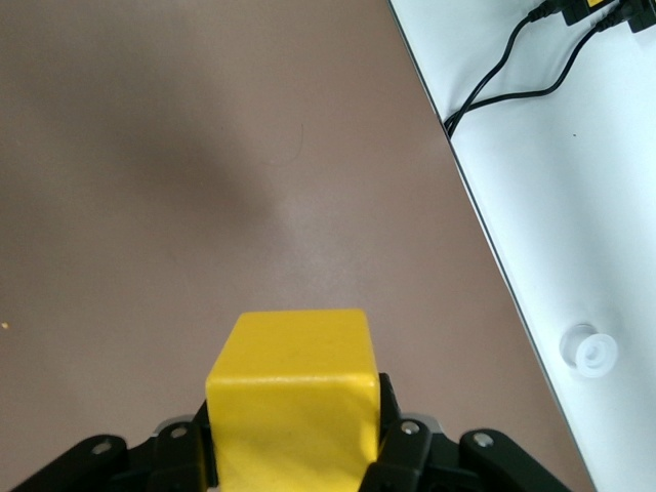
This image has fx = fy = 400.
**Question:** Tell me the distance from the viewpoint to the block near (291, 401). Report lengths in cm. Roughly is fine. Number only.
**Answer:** 11

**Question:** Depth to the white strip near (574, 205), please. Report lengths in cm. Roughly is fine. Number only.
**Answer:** 48

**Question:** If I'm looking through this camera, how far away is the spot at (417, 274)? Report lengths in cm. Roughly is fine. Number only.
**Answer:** 45

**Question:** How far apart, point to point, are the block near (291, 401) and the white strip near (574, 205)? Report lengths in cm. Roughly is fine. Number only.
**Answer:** 49

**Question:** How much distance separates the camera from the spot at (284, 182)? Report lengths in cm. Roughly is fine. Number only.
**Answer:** 41

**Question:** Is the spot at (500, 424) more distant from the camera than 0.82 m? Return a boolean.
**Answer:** False

